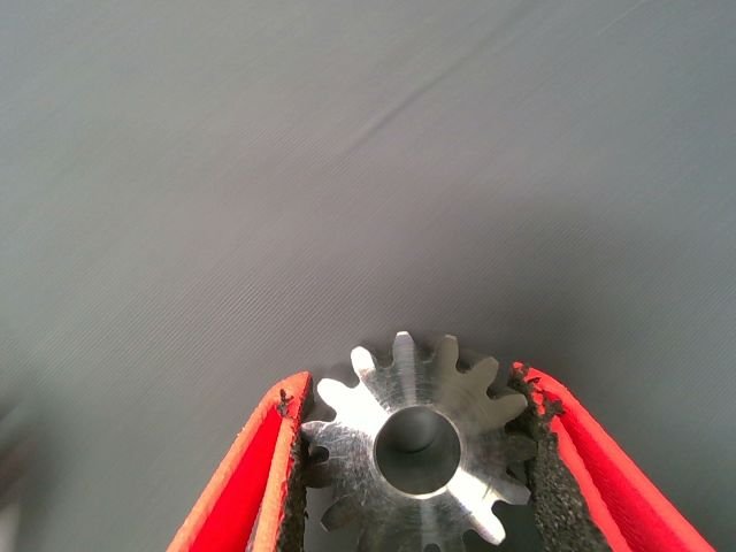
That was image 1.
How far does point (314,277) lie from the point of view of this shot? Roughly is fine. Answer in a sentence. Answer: The estimated depth of point (314,277) from the camera is 0.11 meters.
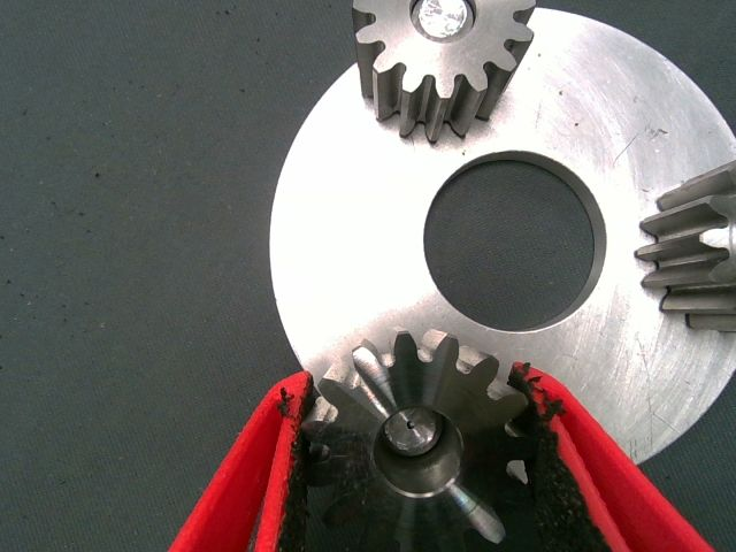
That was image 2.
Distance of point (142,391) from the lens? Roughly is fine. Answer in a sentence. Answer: In this image, the depth of point (142,391) is roughly 0.13 meters.
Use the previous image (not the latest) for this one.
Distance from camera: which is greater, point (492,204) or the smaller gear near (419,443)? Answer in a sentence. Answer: Checking point (492,204) against the smaller gear near (419,443), the farther from the camera turns out to be point (492,204).
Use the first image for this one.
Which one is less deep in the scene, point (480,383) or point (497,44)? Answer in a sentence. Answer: Of point (480,383) and point (497,44), the lower depth value goes to point (480,383).
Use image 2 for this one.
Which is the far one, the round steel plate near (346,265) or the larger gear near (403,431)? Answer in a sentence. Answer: Measured from the camera, the farther of the round steel plate near (346,265) and the larger gear near (403,431) is the round steel plate.
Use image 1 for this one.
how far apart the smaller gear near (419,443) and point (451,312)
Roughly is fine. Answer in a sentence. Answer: The distance separating the smaller gear near (419,443) and point (451,312) is roughly 0.04 meters.
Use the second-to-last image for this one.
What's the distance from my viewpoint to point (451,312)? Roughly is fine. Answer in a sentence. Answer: Relative to the camera, point (451,312) sits at a depth of 0.11 meters.
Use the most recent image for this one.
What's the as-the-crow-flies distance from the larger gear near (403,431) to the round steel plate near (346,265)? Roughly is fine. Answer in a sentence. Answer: The distance of the larger gear near (403,431) from the round steel plate near (346,265) is about 0.05 meters.
